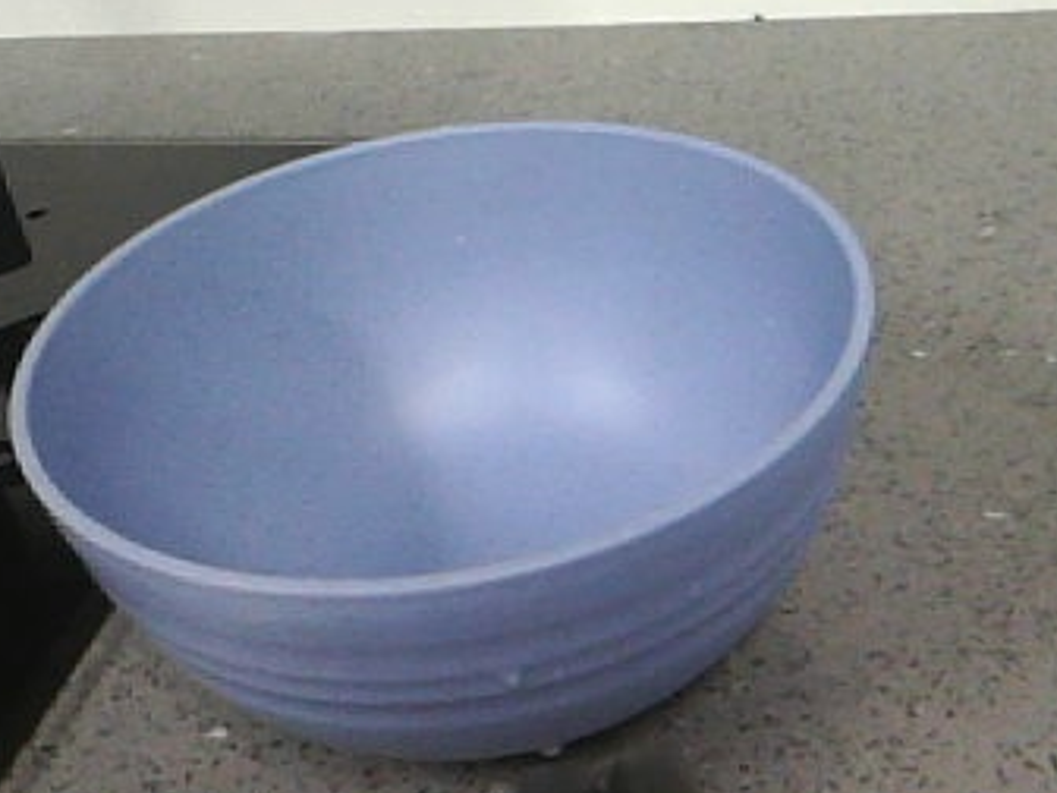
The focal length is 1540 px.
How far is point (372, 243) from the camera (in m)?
0.33
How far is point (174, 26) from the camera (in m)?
0.60
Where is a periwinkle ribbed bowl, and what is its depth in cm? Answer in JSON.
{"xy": [441, 429], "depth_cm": 33.8}
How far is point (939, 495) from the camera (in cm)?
33.2
